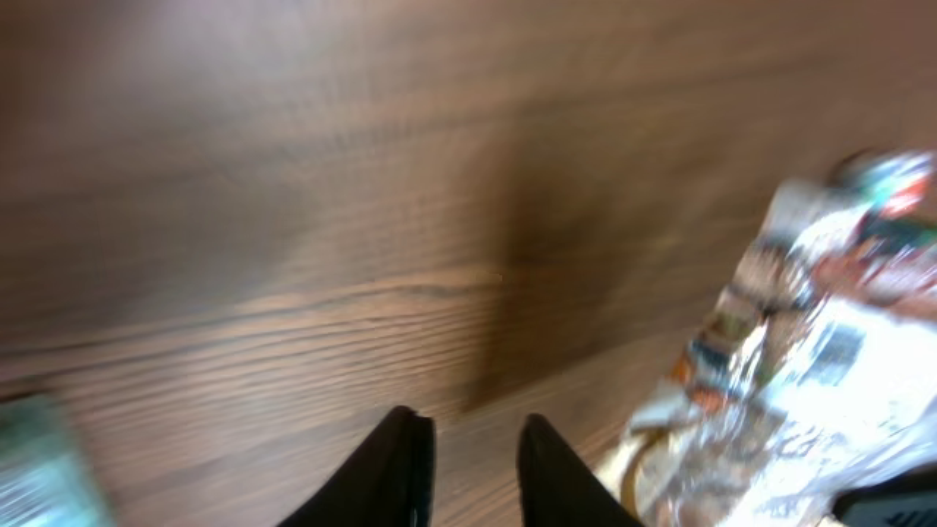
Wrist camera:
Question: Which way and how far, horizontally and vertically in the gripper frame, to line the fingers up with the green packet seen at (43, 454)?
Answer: 14.2 cm to the left, then 5.4 cm down.

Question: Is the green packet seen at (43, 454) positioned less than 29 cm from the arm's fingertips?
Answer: Yep.

